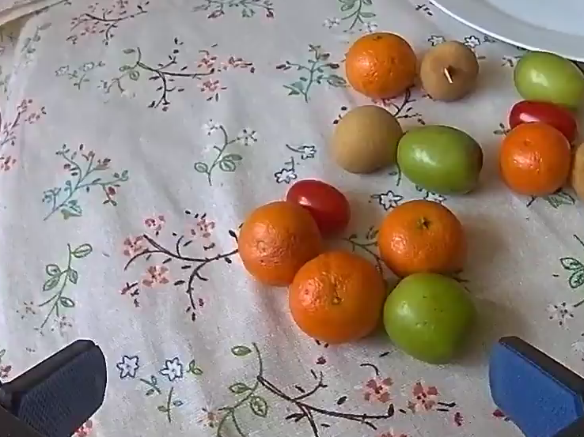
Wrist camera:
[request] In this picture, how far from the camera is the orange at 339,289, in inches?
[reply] The camera is 7.6 in from the orange at 339,289.
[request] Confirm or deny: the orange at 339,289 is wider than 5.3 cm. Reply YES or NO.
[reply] NO
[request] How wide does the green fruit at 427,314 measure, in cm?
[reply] Something like 2.9 cm.
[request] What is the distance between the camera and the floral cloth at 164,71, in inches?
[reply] About 12.6 in.
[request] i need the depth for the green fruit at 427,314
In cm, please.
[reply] Looks like 18.5 cm.
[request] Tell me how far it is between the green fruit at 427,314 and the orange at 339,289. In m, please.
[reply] I get 0.030 m.
